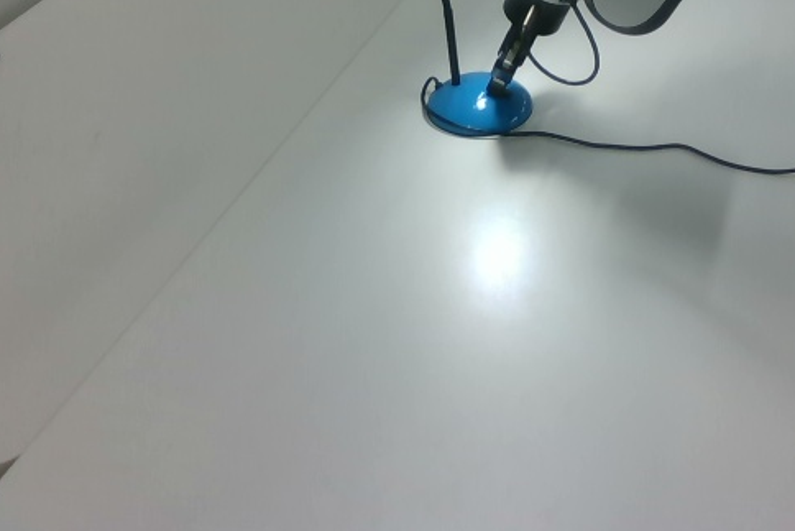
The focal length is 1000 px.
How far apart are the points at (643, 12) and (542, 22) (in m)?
0.187
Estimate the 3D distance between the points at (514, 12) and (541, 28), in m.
0.036
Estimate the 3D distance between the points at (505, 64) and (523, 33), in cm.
4.2
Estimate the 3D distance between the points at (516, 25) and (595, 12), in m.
0.167
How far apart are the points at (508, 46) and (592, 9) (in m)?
0.184
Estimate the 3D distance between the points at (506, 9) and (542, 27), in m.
0.048
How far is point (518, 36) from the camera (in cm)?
117.1
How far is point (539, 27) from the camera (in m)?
1.157
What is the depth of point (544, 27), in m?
1.157
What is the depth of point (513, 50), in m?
1.181
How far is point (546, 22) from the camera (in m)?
1.151
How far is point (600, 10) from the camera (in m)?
1.001
